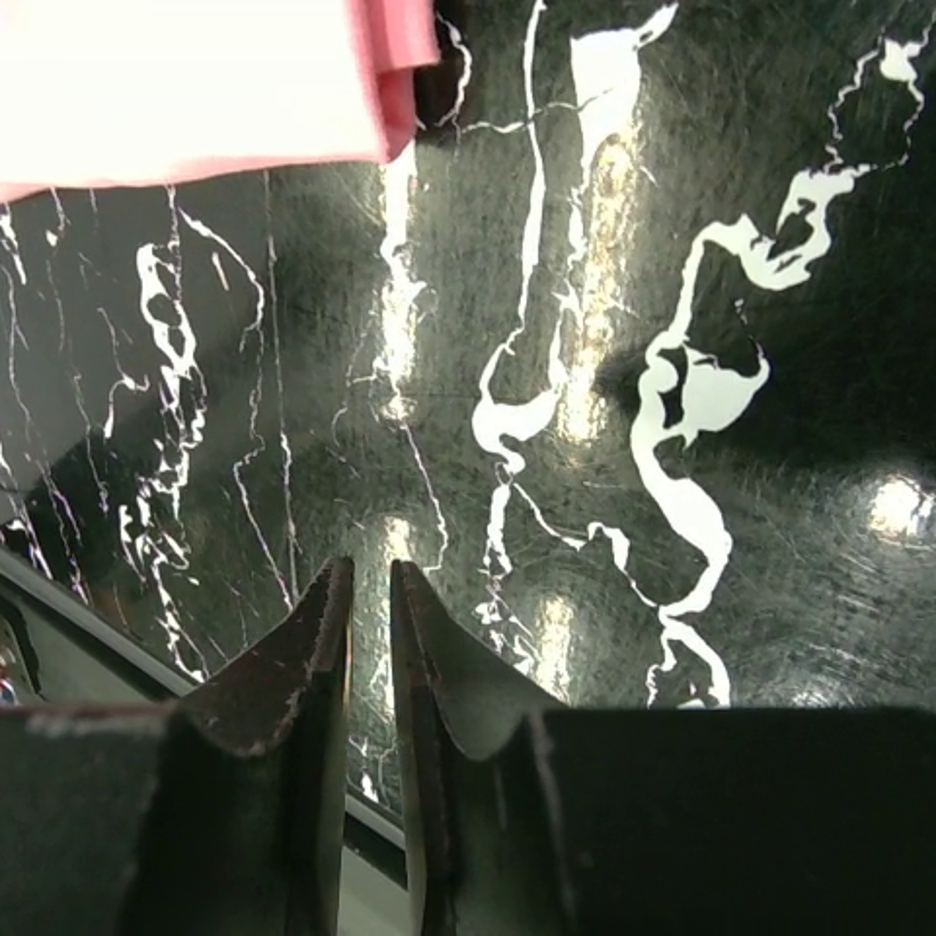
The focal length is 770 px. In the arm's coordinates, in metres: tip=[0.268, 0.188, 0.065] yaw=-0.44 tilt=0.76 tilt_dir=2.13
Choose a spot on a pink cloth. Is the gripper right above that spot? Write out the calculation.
Pink cloth: pixel (4, 98)
Spot straight below the gripper: (514, 470)
Gap right in the picture ≈ -0.146 m
Gap up in the picture ≈ 0.083 m
Picture right, in the arm's axes = (cos(yaw), sin(yaw)) = (cos(-0.44), sin(-0.44)) = (0.905, -0.426)
Picture up, in the arm's axes = (-sin(yaw), cos(yaw)) = (0.426, 0.905)
Move = gap right × picture right + gap up × picture up = -0.146 × (0.905, -0.426) + 0.083 × (0.426, 0.905) = (-0.097, 0.137) m
New position = tip + move = (0.268, 0.188) + (-0.097, 0.137) = (0.171, 0.325) m
Length of the move = √((-0.097)² + 0.137²) = 0.168 m
Lined up (within 0.02 m)? 0.168 ≥ 0.02, so no
